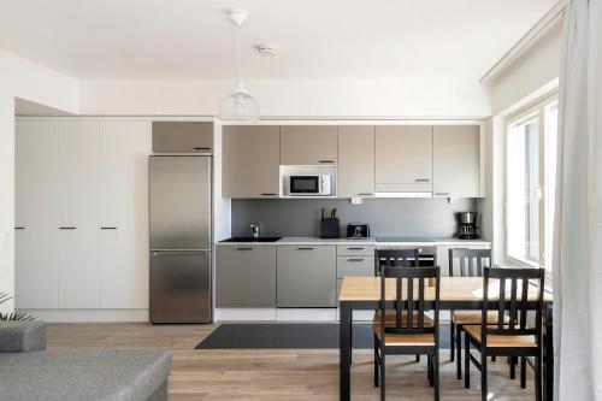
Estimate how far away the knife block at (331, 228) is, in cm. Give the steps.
Edge pixels: (330, 217), (330, 238)
True span ≈ 26.3 cm
Span in the image = 238 - 217 = 21 px
Focal length ≈ 400 px
Distance from the camera = focal length · true span / span in the image = 400 · 26.3 / 21 = 501.0 cm
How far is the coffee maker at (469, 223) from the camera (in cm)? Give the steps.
Edge pixels: (467, 211), (467, 239)
True span ≈ 33.9 cm
Span in the image = 239 - 211 = 28 px
Distance from the camera = focal length · true span / span in the image = 400 · 33.9 / 28 = 484.3 cm
